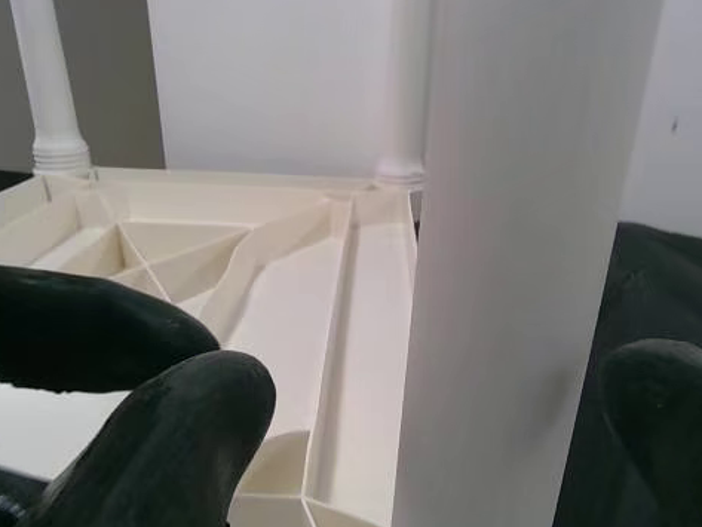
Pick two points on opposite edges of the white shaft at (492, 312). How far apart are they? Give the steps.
Real size ≈ 3.2 cm
Opposite edges: (414, 303), (594, 325)
Size in pixels = √((594 - 414)² + (325 - 303)²) = 181 px
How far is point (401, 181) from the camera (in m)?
0.52
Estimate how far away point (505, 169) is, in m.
0.09
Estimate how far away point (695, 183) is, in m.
0.49
